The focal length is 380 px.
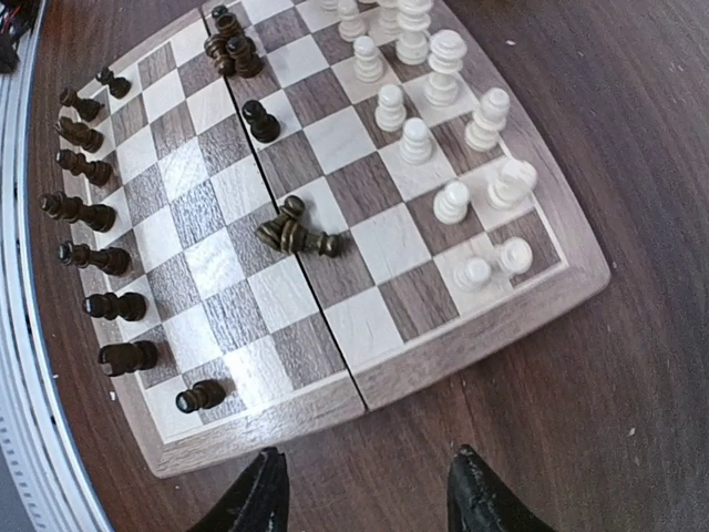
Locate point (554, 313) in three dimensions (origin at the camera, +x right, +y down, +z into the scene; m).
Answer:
(0.096, 0.025, 0.168)

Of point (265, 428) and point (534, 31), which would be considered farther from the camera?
point (534, 31)

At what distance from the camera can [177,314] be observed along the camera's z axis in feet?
0.618

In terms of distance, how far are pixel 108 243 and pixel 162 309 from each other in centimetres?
6.1

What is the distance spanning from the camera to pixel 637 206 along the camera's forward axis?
0.191 metres

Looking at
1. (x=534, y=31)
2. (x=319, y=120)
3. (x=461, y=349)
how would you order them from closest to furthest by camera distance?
(x=461, y=349) → (x=319, y=120) → (x=534, y=31)

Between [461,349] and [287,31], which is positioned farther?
[287,31]

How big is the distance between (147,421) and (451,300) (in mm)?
184

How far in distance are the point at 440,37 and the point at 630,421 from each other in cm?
24.0

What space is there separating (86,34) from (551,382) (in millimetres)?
490

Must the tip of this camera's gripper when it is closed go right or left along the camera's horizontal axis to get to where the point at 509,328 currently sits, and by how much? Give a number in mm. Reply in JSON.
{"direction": "right", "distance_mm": 70}

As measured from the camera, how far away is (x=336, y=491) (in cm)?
19.3

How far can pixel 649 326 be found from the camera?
183 millimetres

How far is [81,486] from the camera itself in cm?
20.9

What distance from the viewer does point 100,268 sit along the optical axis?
0.595 feet

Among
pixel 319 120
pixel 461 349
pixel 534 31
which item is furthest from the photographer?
pixel 534 31

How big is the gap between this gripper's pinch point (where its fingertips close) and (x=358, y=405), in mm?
82

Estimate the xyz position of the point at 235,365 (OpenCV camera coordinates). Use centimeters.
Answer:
(-6.4, 5.2, 18.1)

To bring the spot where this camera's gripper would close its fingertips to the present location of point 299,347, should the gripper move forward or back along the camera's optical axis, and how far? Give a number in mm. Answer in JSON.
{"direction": "forward", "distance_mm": 87}

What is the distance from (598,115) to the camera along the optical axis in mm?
200

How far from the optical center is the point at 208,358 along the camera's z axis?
18.4cm

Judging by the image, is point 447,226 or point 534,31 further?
point 534,31

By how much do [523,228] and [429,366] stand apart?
0.081 meters

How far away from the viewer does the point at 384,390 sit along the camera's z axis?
0.172m

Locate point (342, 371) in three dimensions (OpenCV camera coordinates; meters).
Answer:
(-0.008, 0.052, 0.175)

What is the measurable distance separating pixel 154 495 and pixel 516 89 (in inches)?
14.50

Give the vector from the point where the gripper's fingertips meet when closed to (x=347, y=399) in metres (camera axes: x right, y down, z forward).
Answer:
(-0.008, 0.011, 0.081)
